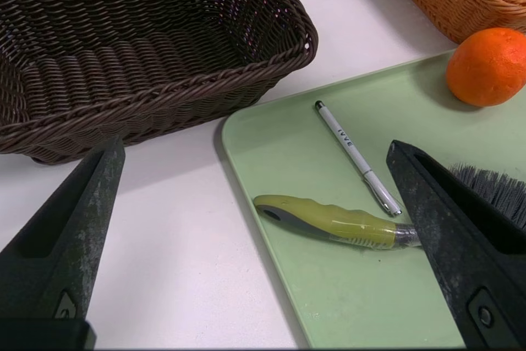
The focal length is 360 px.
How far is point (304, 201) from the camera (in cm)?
29.7
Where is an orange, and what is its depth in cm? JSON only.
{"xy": [493, 60], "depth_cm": 33.5}
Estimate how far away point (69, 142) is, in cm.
28.9
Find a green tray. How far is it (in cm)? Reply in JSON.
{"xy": [363, 292], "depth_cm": 28.8}
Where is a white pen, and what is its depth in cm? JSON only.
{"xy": [390, 205], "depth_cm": 31.9}
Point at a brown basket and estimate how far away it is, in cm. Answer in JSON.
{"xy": [82, 51], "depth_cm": 39.5}
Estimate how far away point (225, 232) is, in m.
0.31
